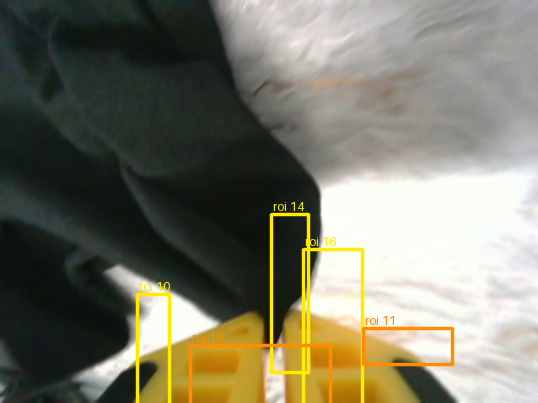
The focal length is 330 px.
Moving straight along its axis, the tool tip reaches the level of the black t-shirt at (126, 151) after 5.3 centimeters.
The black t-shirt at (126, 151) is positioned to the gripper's left.
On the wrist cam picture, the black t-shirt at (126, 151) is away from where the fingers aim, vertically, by 3.6 centimeters up.
